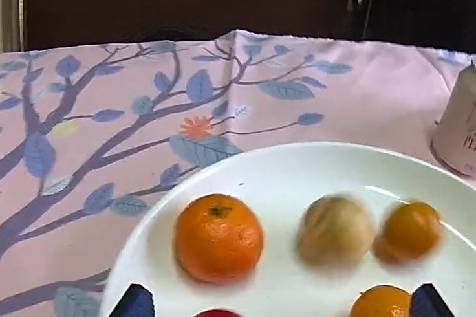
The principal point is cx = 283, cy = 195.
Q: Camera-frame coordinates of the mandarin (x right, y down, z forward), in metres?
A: (-0.029, 0.024, 0.188)
